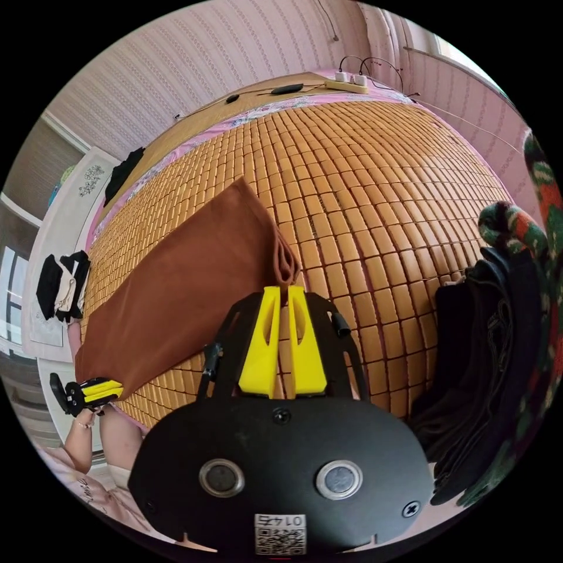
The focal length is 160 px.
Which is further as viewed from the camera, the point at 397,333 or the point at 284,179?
the point at 284,179

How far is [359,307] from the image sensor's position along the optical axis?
19.2cm

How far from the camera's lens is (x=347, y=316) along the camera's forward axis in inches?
7.61

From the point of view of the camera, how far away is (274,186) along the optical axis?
28.0cm

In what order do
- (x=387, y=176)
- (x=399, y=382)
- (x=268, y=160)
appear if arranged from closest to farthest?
(x=399, y=382)
(x=387, y=176)
(x=268, y=160)

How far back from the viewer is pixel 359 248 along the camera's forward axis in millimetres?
208

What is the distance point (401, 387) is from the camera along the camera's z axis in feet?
0.492

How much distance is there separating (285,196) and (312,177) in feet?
0.218

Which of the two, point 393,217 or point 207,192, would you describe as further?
point 207,192

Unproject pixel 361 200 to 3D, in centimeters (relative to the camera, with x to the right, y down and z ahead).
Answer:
(13.4, -14.0, 22.5)

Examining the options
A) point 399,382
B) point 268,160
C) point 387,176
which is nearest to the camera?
point 399,382

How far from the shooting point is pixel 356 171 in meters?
0.241

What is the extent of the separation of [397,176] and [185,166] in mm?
650

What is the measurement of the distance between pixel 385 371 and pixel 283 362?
0.131 m

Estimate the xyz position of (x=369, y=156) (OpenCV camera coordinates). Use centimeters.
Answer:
(18.5, -26.8, 24.3)

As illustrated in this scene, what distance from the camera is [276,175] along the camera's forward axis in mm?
287

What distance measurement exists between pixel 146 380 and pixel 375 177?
24.28 inches

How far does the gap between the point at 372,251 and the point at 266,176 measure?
0.254m

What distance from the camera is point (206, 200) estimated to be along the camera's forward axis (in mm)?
332

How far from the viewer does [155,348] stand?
251 mm

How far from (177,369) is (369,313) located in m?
0.325

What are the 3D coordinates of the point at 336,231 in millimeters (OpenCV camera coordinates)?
(85, -81, 224)

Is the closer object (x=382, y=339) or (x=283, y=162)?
(x=382, y=339)
